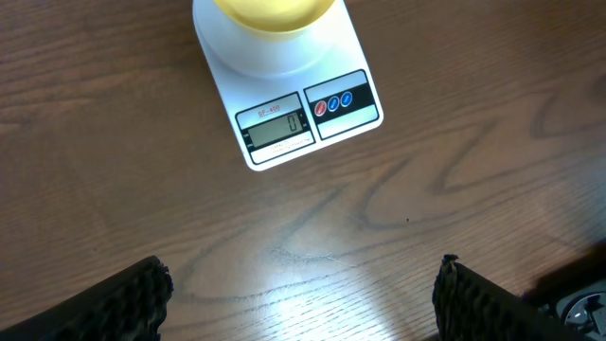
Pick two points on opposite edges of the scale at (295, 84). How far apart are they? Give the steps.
True size: about 15.1 cm
Opposite edges: (217, 89), (357, 37)
Size in the image = sqrt((357 - 217)^2 + (89 - 37)^2) = 149 px
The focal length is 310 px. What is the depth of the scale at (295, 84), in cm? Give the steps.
Depth = focal length * true size / size in the image = 310 * 15.1 / 149 = 31.4 cm
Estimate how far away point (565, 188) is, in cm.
35.9
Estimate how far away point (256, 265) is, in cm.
32.2
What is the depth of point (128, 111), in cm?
31.3
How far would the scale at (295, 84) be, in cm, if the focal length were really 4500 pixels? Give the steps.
Depth = focal length * true size / size in the image = 4500 * 15.1 / 149 = 456.0 cm
